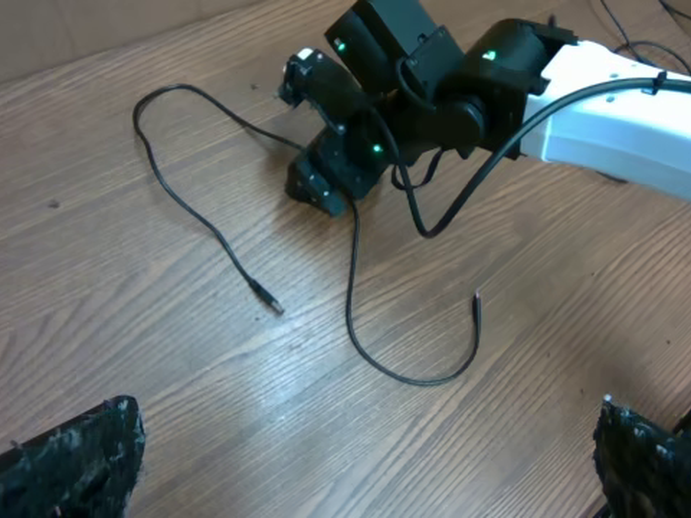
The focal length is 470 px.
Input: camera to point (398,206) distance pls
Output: Looking through the camera, point (398,206) is about 56.6 cm away.
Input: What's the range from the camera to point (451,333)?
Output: Relative to the camera, point (451,333) sits at a depth of 52.9 cm.
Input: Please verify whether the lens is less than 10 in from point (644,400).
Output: Nope
